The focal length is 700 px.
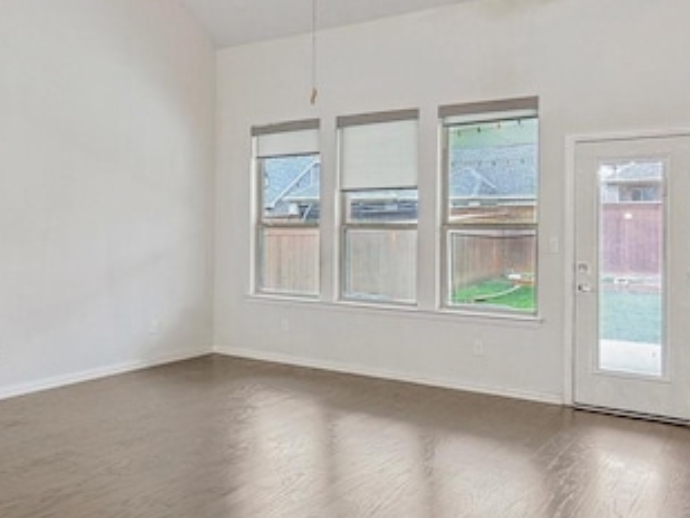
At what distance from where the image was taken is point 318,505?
3467mm

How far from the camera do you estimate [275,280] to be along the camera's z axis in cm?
720

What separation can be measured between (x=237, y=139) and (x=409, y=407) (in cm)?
343

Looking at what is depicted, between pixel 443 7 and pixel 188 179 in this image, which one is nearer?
pixel 443 7

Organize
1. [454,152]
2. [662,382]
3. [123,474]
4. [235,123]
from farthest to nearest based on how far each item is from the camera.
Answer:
[235,123], [454,152], [662,382], [123,474]

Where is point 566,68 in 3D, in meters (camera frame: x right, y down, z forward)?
(1.70, -1.48, 5.37)

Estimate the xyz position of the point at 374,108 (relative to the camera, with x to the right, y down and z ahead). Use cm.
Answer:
(26, -139, 636)

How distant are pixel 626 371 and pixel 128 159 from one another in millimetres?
4588

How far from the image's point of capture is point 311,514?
11.0ft

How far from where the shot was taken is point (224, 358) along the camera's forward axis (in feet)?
23.5

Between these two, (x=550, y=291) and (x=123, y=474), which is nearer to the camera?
(x=123, y=474)

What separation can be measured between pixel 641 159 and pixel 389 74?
231 centimetres

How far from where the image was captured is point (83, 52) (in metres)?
5.93

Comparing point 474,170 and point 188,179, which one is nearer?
point 474,170

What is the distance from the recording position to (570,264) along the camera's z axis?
5.39 metres

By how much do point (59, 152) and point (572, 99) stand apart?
418 cm

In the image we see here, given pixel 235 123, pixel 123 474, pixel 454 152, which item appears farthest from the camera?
pixel 235 123

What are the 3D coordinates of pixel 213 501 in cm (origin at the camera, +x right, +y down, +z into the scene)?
(-66, 120, 351)

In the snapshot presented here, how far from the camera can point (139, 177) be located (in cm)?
650

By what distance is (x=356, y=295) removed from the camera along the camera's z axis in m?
6.67

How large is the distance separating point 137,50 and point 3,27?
1.33 meters

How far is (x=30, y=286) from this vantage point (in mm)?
5590

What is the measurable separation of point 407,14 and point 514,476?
4043mm
